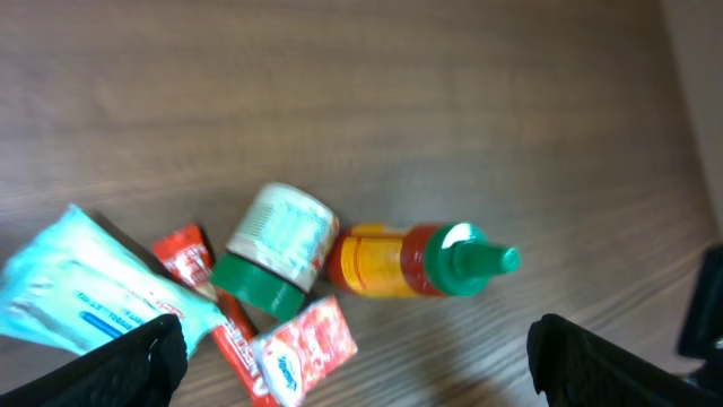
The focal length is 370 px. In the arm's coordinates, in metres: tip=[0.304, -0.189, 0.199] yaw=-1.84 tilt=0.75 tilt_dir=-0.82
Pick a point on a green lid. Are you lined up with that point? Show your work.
Green lid: at (250, 283)
Where the gripper would land, going straight down: (254, 293)
Offset right in the image: about -0.004 m
Offset up in the image: about 0.006 m
Image right, in the arm's axes = (cos(yaw), sin(yaw)) = (cos(-1.84), sin(-1.84)) = (-0.266, -0.964)
Image up, in the arm's axes = (-sin(yaw), cos(yaw)) = (0.964, -0.266)
Move = offset right * image right + offset up * image up = -0.004 * (-0.266, -0.964) + 0.006 * (0.964, -0.266) = (0.007, 0.002) m
Target = tip + move = (0.304, -0.189) + (0.007, 0.002) = (0.311, -0.187) m
Distance to move = sqrt(0.007^2 + 0.002^2) = 0.007 m
Lined up (within 0.02 m)? 0.007 < 0.02, so yes
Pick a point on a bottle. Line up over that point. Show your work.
Bottle: at (433, 260)
Where the gripper would land, going straight down: (254, 293)
Offset right in the image: about 0.083 m
Offset up in the image: about 0.021 m
Image right, in the arm's axes = (cos(yaw), sin(yaw)) = (cos(-1.84), sin(-1.84)) = (-0.266, -0.964)
Image up, in the arm's axes = (-sin(yaw), cos(yaw)) = (0.964, -0.266)
Move = offset right * image right + offset up * image up = 0.083 * (-0.266, -0.964) + 0.021 * (0.964, -0.266) = (-0.002, -0.086) m
Target = tip + move = (0.304, -0.189) + (-0.002, -0.086) = (0.302, -0.275) m
Distance to move = sqrt((-0.002)^2 + (-0.086)^2) = 0.086 m
Already lined up (within 0.02 m)? 0.086 >= 0.02, so no
